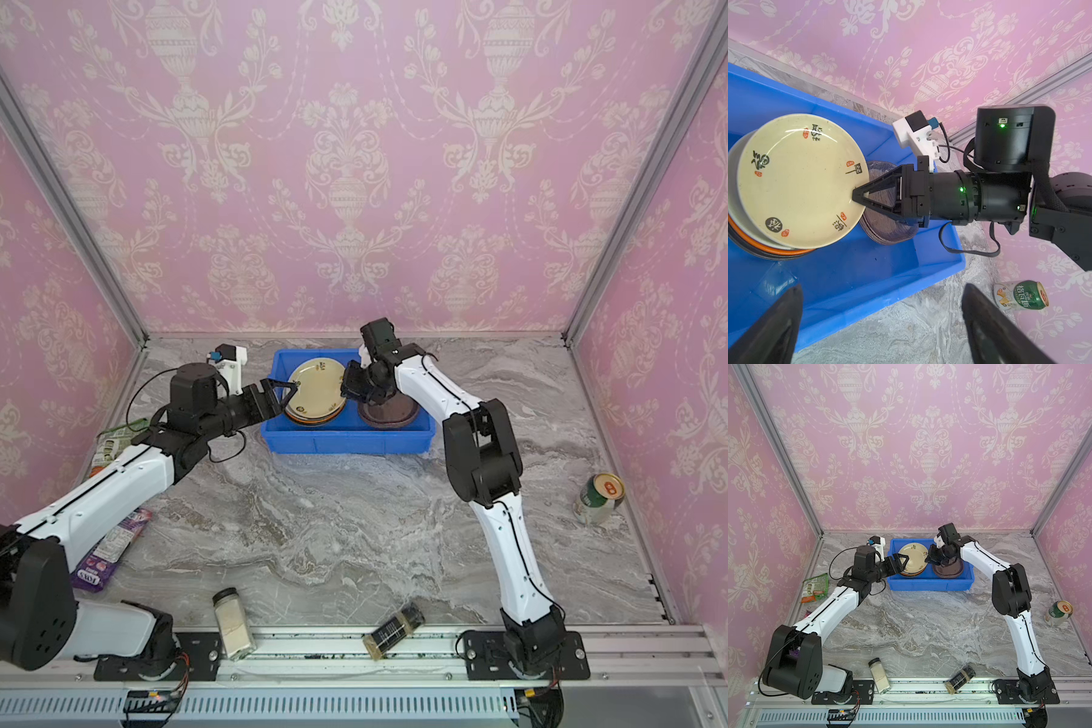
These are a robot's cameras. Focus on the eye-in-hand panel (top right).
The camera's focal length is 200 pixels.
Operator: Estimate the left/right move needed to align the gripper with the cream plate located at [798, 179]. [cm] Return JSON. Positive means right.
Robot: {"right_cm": -9.9}
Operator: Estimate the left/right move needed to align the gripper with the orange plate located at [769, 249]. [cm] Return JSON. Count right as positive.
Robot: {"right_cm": -11.6}
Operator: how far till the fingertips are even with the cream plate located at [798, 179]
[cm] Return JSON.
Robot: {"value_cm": 15.8}
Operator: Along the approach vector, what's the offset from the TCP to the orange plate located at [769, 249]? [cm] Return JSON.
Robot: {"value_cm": 10.0}
